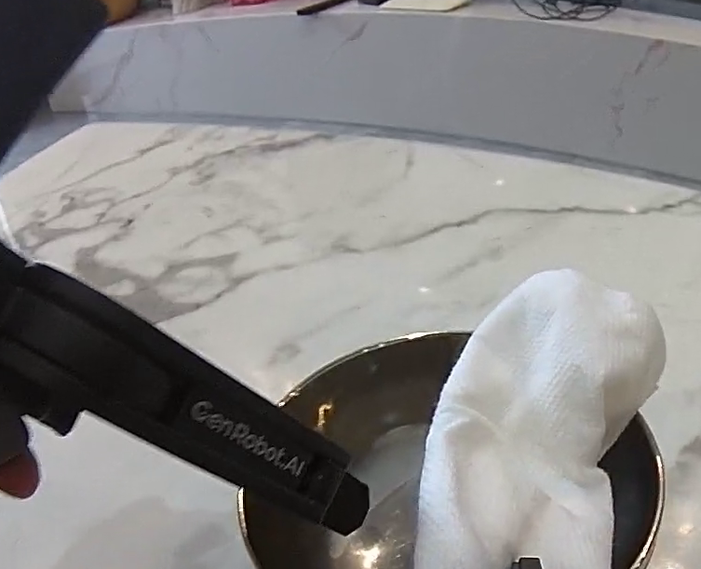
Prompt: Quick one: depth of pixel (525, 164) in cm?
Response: approximately 53.8 centimetres

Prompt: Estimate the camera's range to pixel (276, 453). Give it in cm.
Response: approximately 15.9 centimetres

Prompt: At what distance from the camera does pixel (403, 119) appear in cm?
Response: approximately 167.0 centimetres

